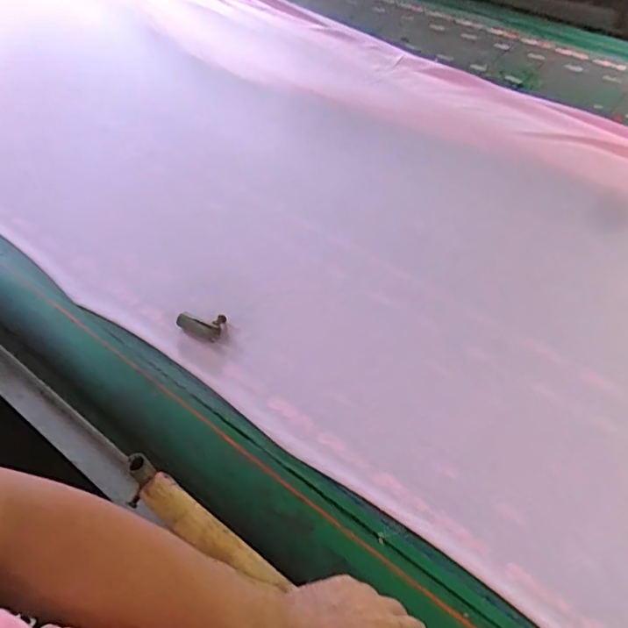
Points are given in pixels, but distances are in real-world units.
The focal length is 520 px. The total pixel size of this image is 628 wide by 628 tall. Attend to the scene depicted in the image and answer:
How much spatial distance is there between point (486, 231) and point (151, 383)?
49.2 centimetres

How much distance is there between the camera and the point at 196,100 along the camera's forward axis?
1.166m

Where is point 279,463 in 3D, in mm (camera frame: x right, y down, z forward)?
(-39, 167, 587)

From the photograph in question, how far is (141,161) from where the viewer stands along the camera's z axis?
1399 millimetres

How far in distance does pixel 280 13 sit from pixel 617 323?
892 mm

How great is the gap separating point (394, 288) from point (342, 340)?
107 millimetres

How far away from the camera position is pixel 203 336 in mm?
686

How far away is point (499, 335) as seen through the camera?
2.159 feet

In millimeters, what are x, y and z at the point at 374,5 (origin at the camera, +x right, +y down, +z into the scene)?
(136, -698, 1188)

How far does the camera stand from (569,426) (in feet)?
1.969

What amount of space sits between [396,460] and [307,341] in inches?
7.29

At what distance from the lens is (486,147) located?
82.8 centimetres

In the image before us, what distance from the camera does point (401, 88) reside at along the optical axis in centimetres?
95.5

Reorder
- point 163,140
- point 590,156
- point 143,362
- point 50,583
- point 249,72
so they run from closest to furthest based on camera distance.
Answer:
point 50,583 → point 143,362 → point 590,156 → point 249,72 → point 163,140

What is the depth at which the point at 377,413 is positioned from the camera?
2.007 ft

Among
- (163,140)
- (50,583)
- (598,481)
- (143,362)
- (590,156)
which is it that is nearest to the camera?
(50,583)

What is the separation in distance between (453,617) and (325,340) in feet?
1.071

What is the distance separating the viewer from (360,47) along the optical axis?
3.616ft

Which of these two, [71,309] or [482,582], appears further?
[71,309]

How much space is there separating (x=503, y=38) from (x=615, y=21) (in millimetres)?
233

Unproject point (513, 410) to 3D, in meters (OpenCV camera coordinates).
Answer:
(0.230, 0.112, 0.603)

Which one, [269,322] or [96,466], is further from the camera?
[269,322]

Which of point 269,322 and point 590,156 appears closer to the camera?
point 269,322
